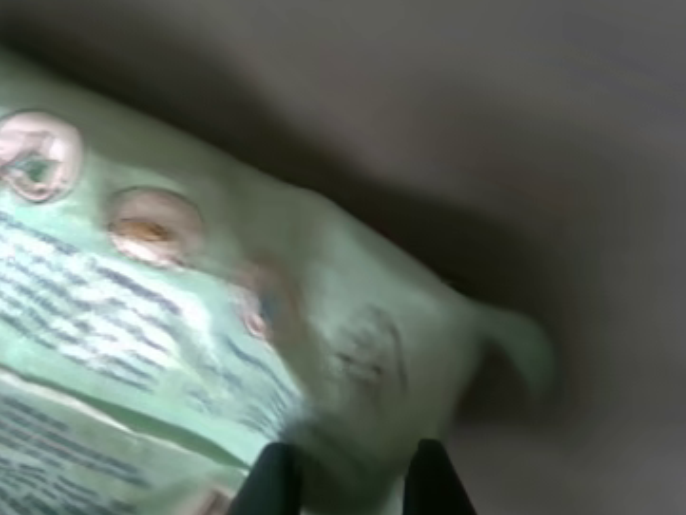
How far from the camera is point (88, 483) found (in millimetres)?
97

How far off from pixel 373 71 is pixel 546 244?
37 mm

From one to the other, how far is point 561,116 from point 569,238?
0.018 meters

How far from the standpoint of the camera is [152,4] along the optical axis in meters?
0.097

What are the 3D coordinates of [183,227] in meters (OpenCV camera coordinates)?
(-0.023, -0.004, 0.087)

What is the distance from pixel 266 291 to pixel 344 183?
0.076 feet

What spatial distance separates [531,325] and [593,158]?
0.027 meters

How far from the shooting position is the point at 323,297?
0.088 m

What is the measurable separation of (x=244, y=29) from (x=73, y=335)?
0.176ft

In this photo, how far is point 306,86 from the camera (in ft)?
0.315

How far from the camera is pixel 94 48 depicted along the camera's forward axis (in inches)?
3.96

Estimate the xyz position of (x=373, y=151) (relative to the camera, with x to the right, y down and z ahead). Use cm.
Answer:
(0.5, -1.6, 9.6)

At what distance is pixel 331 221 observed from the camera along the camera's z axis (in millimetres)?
91

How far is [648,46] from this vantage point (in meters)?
0.086

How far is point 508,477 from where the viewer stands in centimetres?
10.5

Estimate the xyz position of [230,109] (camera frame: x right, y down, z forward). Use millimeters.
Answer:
(-18, -24, 99)

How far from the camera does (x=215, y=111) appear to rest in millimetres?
99

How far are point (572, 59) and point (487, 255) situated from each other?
3.1 cm
